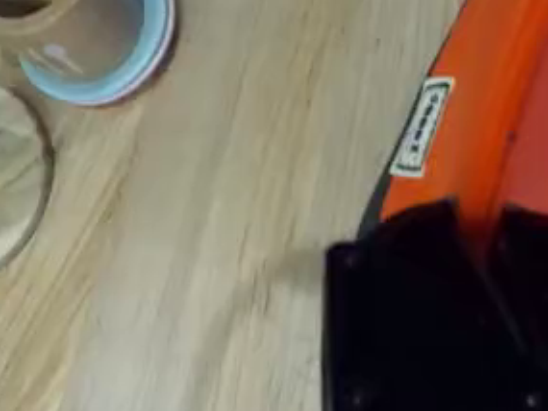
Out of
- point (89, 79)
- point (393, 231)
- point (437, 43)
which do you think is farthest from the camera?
point (89, 79)

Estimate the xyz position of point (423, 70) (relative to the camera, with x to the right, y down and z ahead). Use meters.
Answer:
(0.064, -0.058, 0.291)

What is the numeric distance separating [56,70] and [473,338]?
0.831ft

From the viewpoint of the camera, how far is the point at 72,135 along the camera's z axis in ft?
1.119

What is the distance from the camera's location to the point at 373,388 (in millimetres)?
104

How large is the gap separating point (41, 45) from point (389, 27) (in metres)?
0.146

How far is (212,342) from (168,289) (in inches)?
1.23

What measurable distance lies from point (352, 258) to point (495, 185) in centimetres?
4.2

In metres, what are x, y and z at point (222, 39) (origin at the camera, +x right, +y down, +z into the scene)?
(-0.024, -0.078, 0.324)

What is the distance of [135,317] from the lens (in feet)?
1.034

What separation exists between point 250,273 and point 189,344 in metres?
0.040

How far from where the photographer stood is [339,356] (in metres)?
0.110

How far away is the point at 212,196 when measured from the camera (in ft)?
1.027

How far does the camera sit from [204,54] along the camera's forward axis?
1.068 feet

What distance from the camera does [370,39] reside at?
30.1cm

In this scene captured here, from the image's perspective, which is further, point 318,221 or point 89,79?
point 89,79

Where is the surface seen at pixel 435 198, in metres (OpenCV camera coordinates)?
(0.036, -0.002, 0.154)

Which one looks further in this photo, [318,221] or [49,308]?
[49,308]

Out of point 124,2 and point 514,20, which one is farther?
point 124,2

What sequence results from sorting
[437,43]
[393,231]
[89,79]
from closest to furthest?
1. [393,231]
2. [437,43]
3. [89,79]

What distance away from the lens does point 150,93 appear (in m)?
0.331

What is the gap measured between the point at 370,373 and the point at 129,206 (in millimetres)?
234

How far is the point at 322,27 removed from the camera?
0.309m
